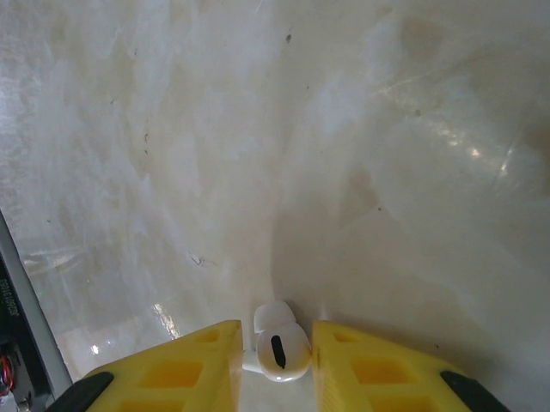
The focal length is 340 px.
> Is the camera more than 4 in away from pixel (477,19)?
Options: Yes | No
No
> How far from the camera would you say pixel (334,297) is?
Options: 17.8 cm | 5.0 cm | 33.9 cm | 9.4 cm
9.4 cm
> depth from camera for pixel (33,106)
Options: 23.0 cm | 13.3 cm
23.0 cm
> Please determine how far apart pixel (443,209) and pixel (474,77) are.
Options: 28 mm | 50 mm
28 mm
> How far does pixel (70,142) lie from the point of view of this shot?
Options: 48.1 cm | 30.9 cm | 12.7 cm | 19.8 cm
19.8 cm
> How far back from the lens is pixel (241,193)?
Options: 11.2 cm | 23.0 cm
11.2 cm
